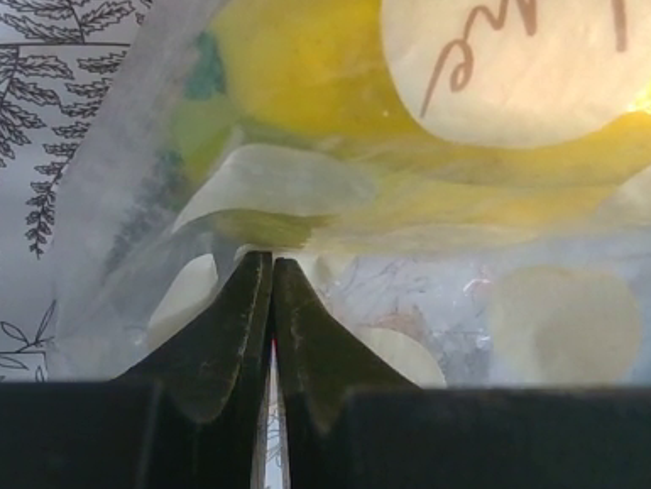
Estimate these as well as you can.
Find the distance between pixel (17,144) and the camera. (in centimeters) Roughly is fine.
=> Approx. 11cm
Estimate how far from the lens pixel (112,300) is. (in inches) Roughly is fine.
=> Approx. 5in
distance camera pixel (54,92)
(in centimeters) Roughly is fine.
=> Approx. 11cm
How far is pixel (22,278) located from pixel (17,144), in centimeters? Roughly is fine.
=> Approx. 3cm
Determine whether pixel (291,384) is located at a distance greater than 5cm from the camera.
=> Yes
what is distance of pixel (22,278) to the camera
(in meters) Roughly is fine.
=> Approx. 0.13m
